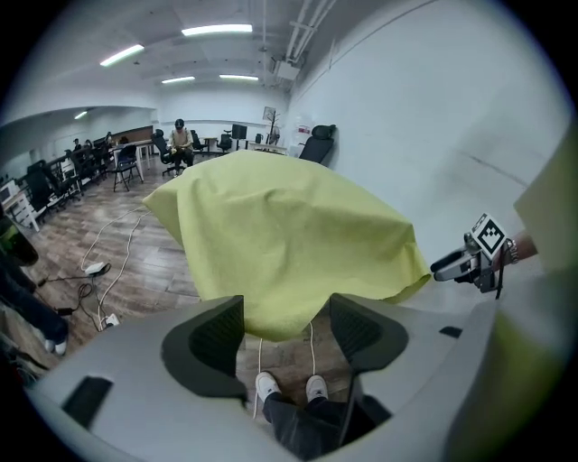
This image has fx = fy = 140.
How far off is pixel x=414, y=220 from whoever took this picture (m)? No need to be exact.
0.48 m.

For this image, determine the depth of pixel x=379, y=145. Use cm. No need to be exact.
66 cm.

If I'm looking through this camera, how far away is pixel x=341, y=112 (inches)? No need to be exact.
40 in.

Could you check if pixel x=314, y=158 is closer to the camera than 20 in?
No.

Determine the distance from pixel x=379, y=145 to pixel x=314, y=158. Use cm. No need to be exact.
71 cm.

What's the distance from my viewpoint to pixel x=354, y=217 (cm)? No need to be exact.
26 cm.

